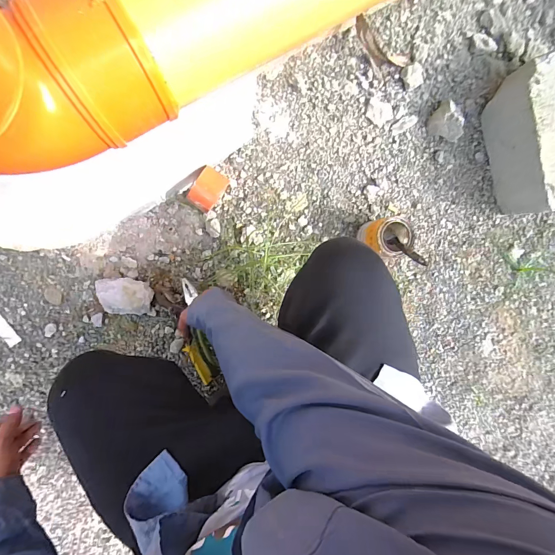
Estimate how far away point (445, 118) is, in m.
0.688
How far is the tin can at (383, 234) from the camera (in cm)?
69.7
